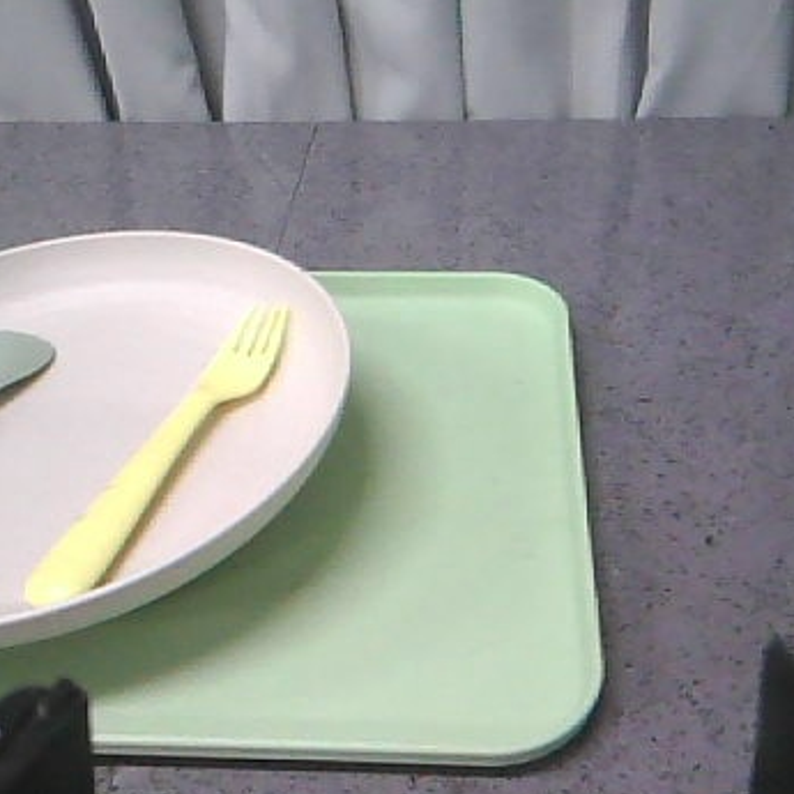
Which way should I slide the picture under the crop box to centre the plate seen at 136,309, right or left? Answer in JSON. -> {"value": "right"}
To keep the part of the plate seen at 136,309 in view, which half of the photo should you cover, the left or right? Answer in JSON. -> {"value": "right"}
